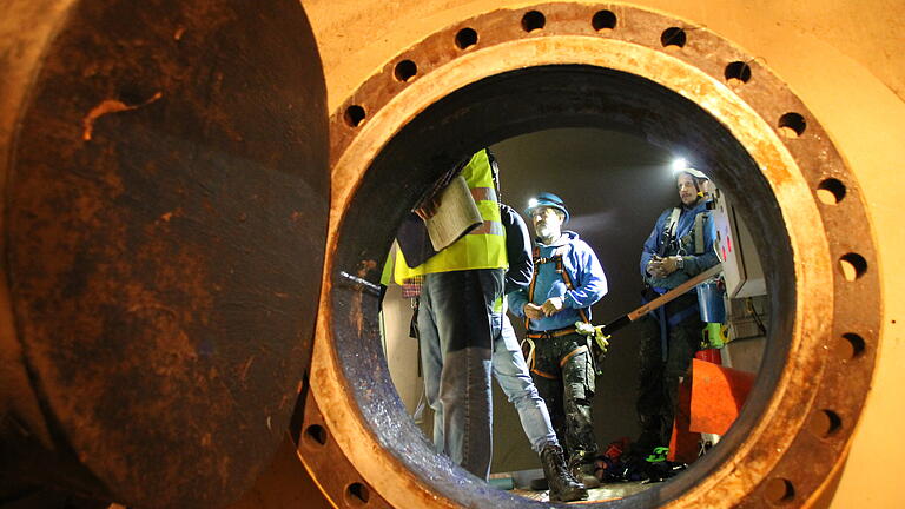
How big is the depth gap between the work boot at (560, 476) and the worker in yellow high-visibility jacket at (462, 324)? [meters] 0.54m
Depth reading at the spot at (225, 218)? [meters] 1.76m
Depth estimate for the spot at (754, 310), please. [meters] 4.38m
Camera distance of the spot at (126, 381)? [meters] 1.59m
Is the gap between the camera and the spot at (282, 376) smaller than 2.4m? Yes
